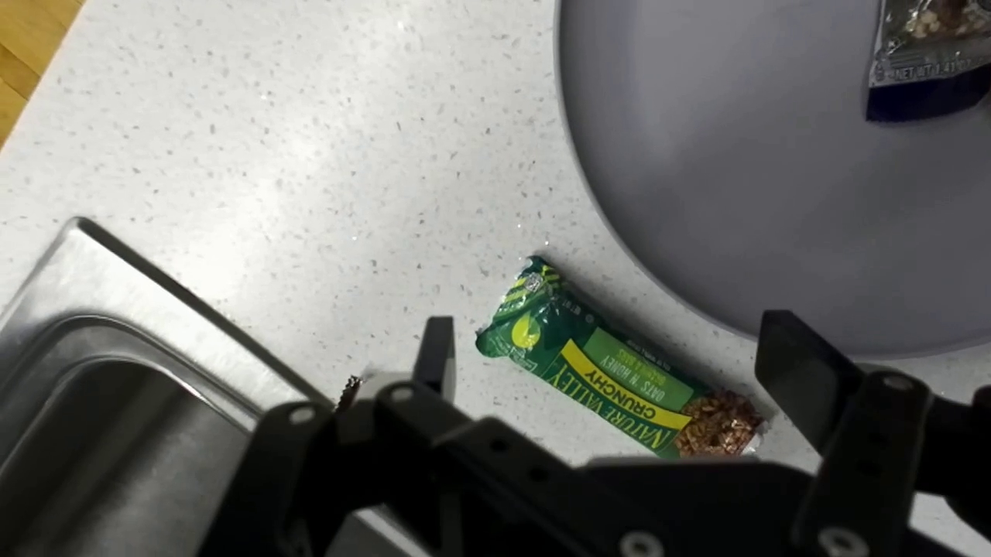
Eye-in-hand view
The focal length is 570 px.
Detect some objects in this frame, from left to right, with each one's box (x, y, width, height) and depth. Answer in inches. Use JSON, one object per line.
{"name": "stainless steel sink", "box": [0, 220, 330, 335], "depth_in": 16.5}
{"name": "green granola bar", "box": [476, 256, 286, 202], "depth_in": 9.6}
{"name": "gray plate", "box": [558, 0, 433, 357], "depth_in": 9.4}
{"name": "blue snack bar package", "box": [866, 0, 125, 122], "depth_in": 8.3}

